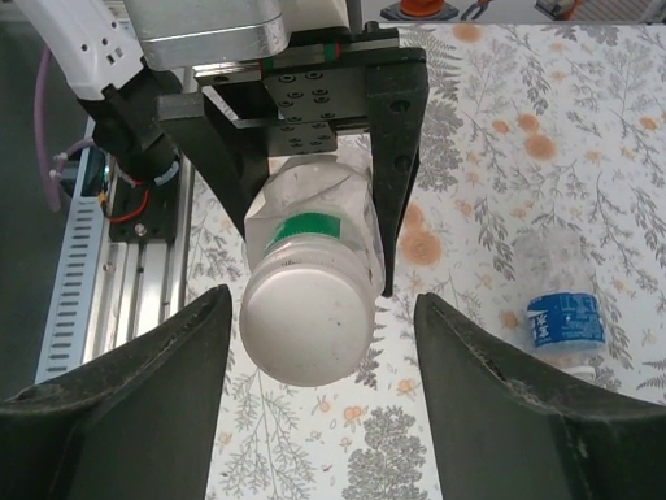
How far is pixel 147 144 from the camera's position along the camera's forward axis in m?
0.504

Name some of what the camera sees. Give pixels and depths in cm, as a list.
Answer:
- blue-labelled bottle [564,321]: 47.4 cm
- wide white cap [309,317]: 14.6 cm

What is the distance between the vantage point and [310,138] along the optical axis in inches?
9.46

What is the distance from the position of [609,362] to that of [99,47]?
1.866 ft

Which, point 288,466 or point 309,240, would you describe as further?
point 288,466

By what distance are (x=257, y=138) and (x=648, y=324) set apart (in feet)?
1.634

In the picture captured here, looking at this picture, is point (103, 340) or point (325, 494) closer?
point (325, 494)

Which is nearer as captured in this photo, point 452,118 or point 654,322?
point 654,322

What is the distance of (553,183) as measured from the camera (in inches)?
24.42

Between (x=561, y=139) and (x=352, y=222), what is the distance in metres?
0.551

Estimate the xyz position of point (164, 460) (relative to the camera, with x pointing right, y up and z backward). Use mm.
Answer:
(-30, -37, -90)

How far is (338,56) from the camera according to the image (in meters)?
0.183

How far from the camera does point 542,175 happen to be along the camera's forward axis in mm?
624

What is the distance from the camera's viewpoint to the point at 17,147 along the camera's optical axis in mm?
602

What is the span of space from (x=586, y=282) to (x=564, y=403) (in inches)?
21.63

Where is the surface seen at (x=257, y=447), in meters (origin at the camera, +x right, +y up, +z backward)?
(-0.069, -0.179, -0.467)

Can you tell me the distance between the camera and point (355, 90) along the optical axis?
196 millimetres

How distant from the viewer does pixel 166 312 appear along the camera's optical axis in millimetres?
521
